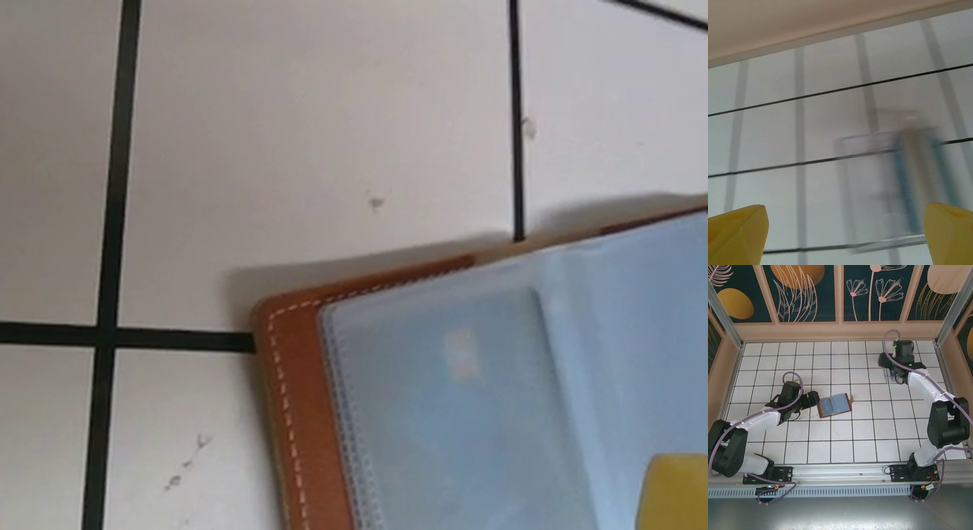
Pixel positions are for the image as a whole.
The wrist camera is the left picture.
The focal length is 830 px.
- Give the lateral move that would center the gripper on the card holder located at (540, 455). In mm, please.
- right by 50 mm
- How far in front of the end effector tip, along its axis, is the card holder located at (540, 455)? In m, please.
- around 0.066 m
